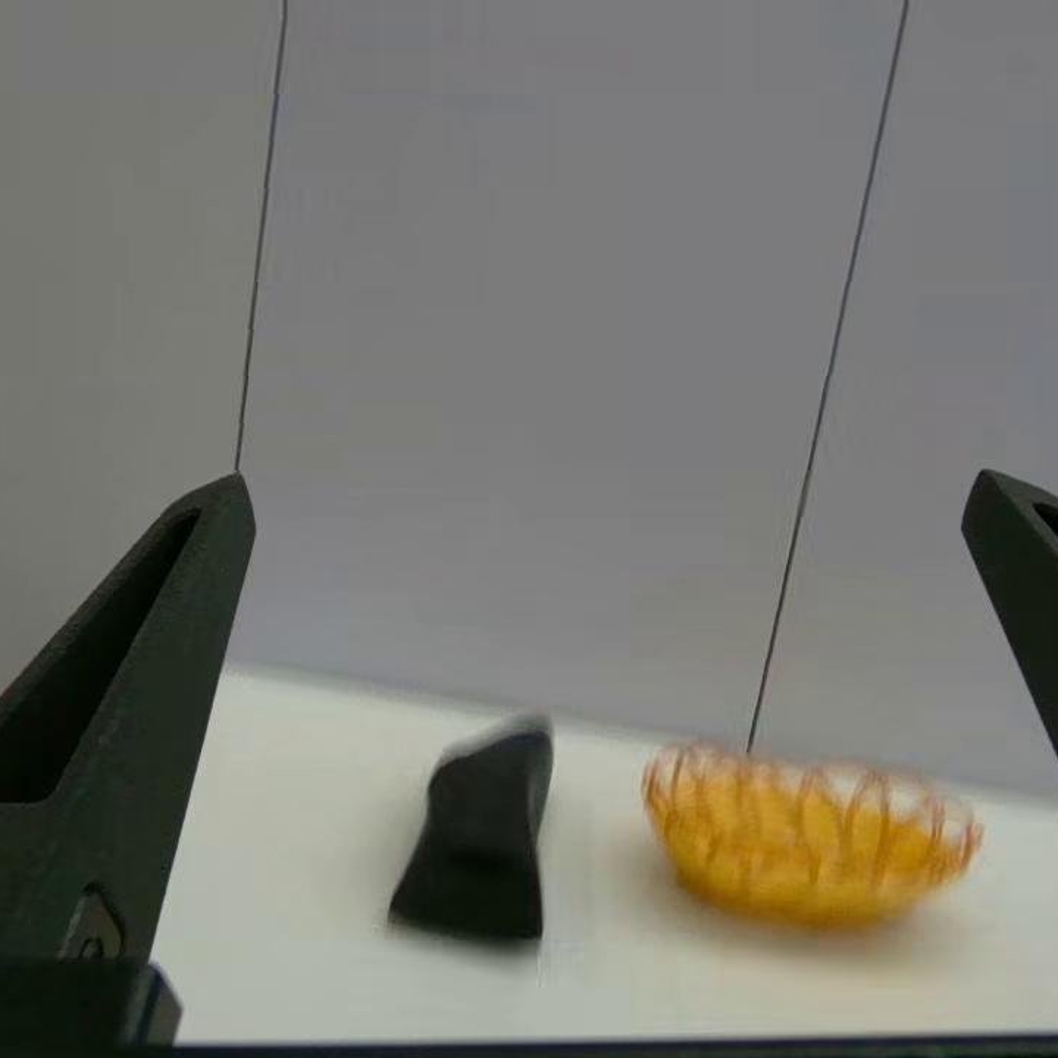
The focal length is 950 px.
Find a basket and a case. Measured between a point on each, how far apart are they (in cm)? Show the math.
Basket: pixel (810, 833), depth ≈ 54.2 cm
Case: pixel (482, 850), depth ≈ 44.0 cm
Gap in the image plane ≈ 18.2 cm
Depth gap = 54.2 - 44.0 = 10.2 cm
Total distance = √(gap in the image plane² + depth gap²) = √(18.2² + 10.2²) = 20.9 cm
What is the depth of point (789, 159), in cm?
62.6
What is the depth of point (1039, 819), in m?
0.663
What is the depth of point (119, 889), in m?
0.078
